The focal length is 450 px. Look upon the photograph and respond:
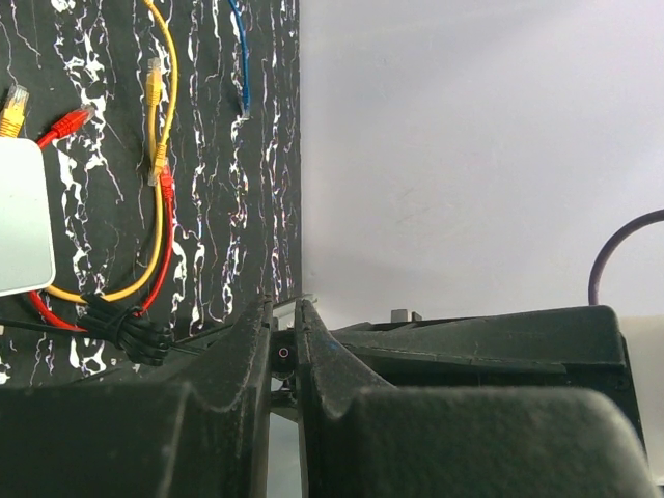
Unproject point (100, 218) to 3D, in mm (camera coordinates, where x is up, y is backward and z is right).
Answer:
(28, -386, -209)

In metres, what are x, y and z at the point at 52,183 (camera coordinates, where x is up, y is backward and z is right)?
(0.053, -0.339, -0.224)

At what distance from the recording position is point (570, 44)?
758 millimetres

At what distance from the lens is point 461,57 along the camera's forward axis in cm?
80.9

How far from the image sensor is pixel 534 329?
173 millimetres

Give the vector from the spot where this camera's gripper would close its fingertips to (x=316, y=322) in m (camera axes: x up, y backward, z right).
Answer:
(0.000, 0.032, 0.013)

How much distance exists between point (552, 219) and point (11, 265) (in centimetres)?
76.5

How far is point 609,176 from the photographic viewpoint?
75.0 cm

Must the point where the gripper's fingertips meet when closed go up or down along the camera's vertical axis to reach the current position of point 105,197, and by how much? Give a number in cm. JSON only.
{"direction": "up", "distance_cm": 6.6}

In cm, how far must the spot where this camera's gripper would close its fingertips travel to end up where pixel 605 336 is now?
11.6

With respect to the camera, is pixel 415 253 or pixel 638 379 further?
pixel 415 253

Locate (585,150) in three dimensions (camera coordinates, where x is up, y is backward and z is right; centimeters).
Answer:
(15.8, -75.9, 40.6)

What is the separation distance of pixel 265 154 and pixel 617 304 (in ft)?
2.003

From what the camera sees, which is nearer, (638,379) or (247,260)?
(638,379)

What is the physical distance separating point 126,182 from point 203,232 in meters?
0.143

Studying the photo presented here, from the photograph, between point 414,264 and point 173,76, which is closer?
point 173,76

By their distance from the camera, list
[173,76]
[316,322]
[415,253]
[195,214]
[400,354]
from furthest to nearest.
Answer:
[415,253] → [195,214] → [173,76] → [400,354] → [316,322]

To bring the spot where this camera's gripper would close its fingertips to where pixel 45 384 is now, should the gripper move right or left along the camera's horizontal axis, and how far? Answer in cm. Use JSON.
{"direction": "left", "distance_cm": 21.1}

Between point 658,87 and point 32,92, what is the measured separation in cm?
83.6

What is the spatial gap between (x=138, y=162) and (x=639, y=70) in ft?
2.465

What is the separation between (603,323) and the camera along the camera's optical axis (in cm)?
17.0

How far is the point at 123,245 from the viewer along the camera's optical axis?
415mm

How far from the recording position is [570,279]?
0.773 metres

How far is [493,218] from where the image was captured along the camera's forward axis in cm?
80.5

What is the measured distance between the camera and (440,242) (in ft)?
2.735

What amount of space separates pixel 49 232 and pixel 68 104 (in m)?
0.123

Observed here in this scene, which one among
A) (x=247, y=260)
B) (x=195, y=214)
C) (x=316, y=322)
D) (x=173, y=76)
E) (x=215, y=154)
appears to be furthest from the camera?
(x=247, y=260)
